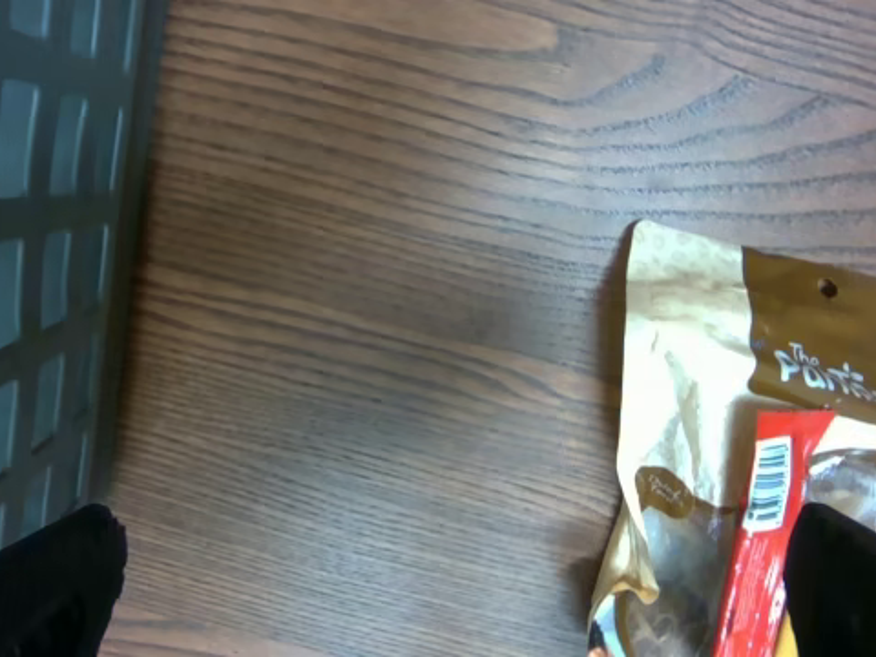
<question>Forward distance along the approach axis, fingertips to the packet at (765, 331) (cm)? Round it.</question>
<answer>12cm.</answer>
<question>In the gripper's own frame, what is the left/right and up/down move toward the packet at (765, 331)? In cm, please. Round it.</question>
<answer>12cm right and 2cm down.</answer>
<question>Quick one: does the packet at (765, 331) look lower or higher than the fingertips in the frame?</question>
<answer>Higher.</answer>
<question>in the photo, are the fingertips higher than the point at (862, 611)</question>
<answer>Yes.</answer>
